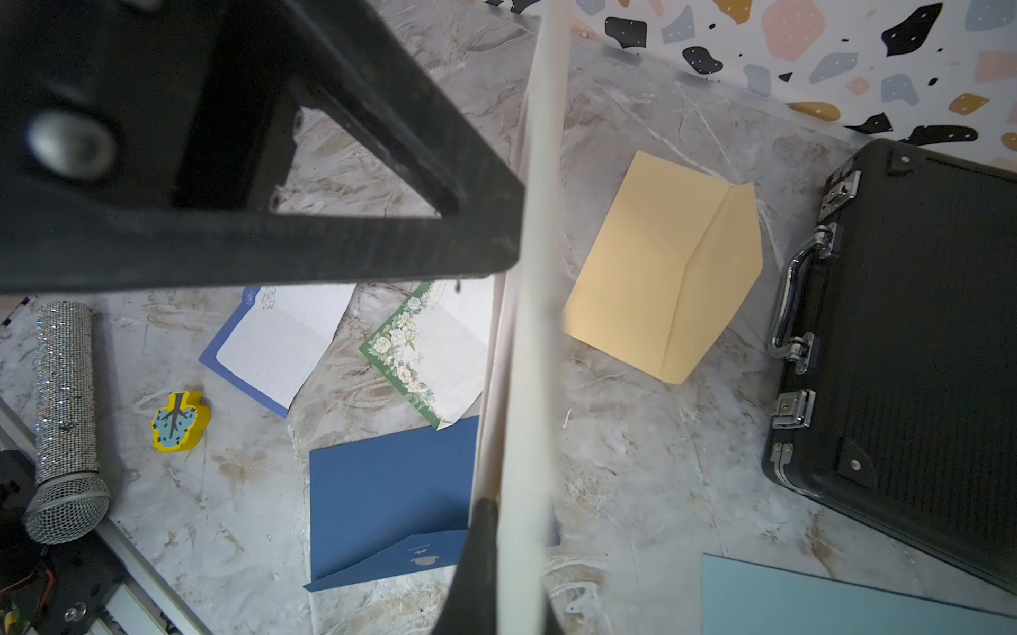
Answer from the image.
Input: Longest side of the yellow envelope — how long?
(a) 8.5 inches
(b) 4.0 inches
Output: (a)
